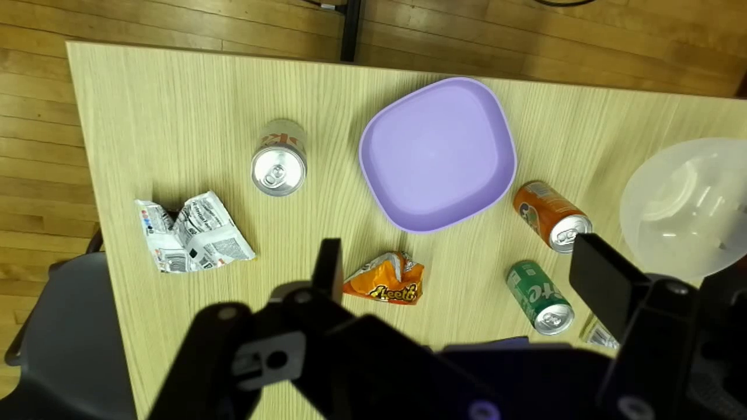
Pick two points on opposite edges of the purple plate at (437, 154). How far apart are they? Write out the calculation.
Actual size ≈ 18.5 cm
Edges: (369, 188), (507, 124)
Apparent size = √((507 − 369)² + (188 − 124)²) = 152 px
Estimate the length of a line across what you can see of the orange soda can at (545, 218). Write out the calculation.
Actual size ≈ 5.2 cm
Edges: (534, 230), (566, 199)
Apparent size = √((566 − 534)² + (230 − 199)²) = 45 px
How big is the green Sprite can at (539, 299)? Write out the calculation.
Actual size ≈ 11.2 cm
Edges: (514, 263), (562, 331)
Apparent size = √((562 − 514)² + (331 − 263)²) = 83 px
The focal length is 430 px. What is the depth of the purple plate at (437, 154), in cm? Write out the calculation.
Depth = focal length × actual size / apparent size = 430 × 18.5 / 152 = 52.3 cm
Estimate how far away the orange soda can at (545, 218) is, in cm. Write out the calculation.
Depth = focal length × actual size / apparent size = 430 × 5.2 / 45 = 49.7 cm
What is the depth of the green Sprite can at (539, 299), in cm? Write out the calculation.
Depth = focal length × actual size / apparent size = 430 × 11.2 / 83 = 58.0 cm
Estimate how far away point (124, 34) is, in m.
1.108
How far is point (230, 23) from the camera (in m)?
1.119
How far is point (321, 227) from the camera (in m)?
0.570
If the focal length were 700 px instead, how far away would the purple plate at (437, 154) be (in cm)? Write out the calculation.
Depth = focal length × actual size / apparent size = 700 × 18.5 / 152 = 85.2 cm
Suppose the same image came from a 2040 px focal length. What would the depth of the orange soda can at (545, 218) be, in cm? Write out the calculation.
Depth = focal length × actual size / apparent size = 2040 × 5.2 / 45 = 235.7 cm
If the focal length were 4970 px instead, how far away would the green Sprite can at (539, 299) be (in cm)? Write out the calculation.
Depth = focal length × actual size / apparent size = 4970 × 11.2 / 83 = 670.7 cm
